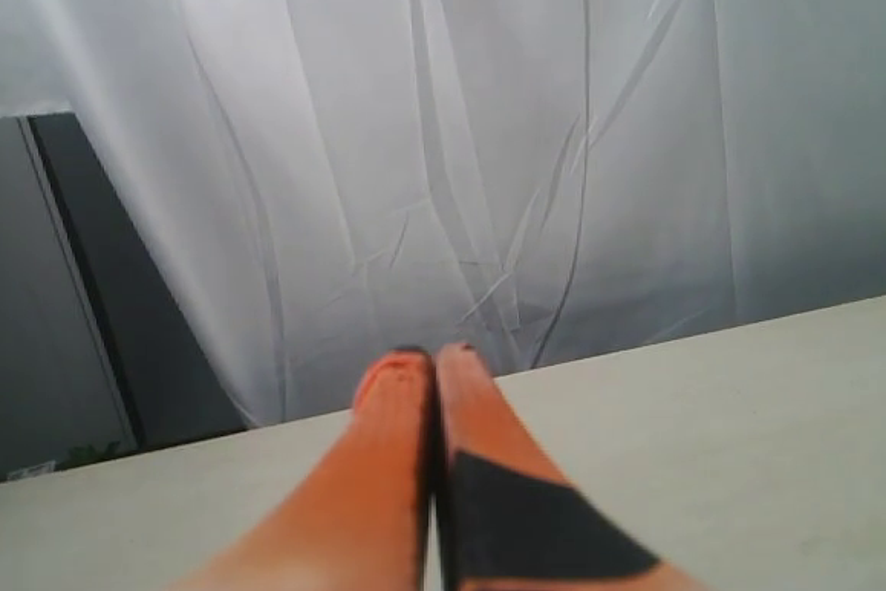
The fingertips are 0.330 m off the table.
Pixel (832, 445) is 0.000 m above the table.
